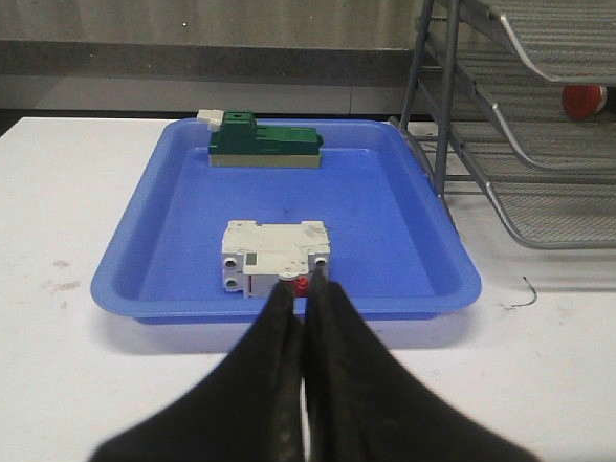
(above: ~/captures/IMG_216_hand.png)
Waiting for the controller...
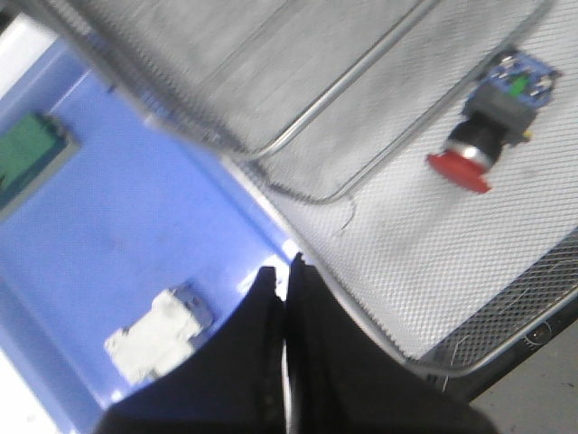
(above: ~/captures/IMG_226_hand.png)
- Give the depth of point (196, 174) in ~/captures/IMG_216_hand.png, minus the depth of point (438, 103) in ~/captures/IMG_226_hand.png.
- 18.2 centimeters
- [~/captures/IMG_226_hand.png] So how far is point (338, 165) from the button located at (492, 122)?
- ~14.6 centimeters
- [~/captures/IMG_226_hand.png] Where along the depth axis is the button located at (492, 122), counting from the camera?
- ~23.4 centimeters
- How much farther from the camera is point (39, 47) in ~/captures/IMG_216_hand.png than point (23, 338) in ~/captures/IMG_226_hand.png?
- 21.7 centimeters
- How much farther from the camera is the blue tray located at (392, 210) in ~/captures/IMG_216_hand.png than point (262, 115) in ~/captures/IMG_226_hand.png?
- 10.3 centimeters
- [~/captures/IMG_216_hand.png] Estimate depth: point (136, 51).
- ~61.6 centimeters
